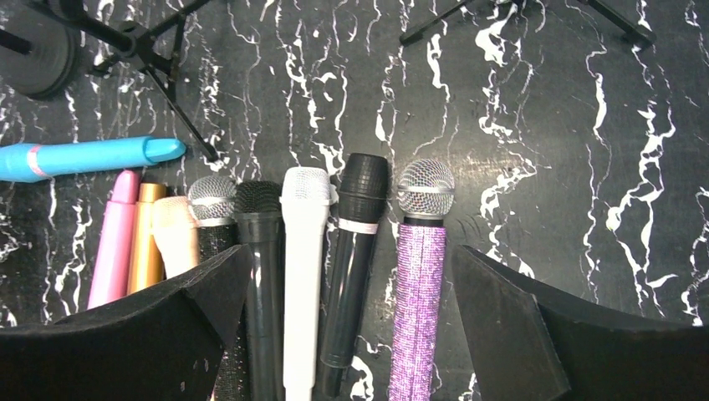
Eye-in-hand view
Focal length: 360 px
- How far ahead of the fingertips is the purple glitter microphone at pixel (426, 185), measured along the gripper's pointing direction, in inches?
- 4.9 in
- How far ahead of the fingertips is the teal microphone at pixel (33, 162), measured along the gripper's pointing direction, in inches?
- 8.4 in
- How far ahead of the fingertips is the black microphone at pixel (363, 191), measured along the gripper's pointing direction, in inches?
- 5.2 in
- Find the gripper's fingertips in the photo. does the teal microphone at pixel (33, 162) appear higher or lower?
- higher
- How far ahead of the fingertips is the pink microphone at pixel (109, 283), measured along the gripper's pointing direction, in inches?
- 4.0 in
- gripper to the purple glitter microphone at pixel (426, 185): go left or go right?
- right
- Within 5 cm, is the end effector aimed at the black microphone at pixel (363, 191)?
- no
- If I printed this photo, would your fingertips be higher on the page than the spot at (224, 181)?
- no
